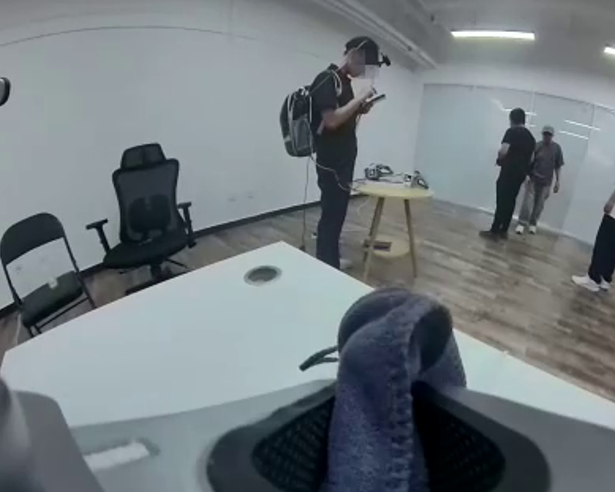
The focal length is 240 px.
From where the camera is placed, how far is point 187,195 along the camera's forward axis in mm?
2354

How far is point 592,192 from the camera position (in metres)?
1.852

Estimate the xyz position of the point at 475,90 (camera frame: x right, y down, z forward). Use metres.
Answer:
(2.466, -2.613, 2.901)

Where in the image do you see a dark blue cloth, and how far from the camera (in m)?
(375, 486), 0.053 m

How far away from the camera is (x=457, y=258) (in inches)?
72.50

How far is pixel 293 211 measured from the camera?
3173 mm

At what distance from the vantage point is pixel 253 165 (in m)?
2.685

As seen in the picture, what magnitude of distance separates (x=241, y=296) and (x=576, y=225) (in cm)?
436.6

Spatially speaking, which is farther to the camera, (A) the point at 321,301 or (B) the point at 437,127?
(B) the point at 437,127

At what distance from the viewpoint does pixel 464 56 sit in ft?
9.329

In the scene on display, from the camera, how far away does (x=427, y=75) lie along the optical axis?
342.0cm

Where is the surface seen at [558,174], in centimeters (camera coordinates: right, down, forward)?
(304.0, -103.2, 191.6)

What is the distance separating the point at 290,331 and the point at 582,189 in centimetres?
429.5

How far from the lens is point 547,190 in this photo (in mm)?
2038

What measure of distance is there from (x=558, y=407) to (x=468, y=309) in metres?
1.369

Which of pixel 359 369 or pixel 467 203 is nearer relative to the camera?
pixel 359 369

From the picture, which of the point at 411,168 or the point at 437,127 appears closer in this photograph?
the point at 437,127

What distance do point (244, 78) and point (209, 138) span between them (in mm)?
683
